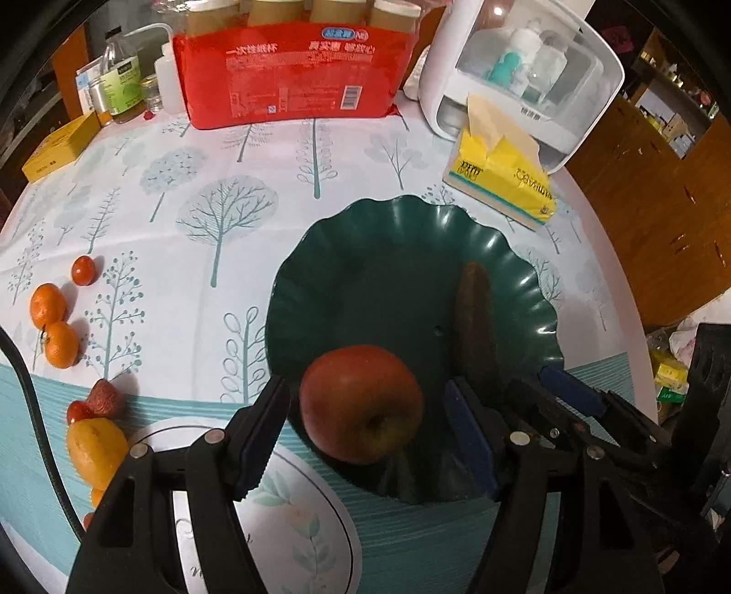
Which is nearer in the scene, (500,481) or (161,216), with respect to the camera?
(500,481)

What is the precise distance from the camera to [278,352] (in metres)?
0.165

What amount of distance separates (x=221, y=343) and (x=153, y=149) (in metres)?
0.303

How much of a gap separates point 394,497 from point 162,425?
0.166 m

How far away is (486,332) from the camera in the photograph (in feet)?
0.613

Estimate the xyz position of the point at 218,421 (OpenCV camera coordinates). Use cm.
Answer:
(-9.9, 7.6, 16.3)

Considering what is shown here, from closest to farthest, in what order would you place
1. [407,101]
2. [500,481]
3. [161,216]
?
[500,481] → [161,216] → [407,101]

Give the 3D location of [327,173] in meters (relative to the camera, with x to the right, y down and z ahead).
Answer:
(-0.038, -0.143, 0.269)

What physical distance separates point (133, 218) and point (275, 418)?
10.57 inches

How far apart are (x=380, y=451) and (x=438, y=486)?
63mm

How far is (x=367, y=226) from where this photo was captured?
224mm

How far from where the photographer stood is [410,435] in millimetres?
136

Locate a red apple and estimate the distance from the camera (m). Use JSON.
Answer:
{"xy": [361, 402], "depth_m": 0.124}

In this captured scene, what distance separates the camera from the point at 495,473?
0.208 feet

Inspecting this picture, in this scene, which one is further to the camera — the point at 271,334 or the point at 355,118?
the point at 355,118

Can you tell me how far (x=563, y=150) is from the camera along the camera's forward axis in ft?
0.971

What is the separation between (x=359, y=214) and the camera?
221 mm

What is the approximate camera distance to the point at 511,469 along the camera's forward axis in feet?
0.208
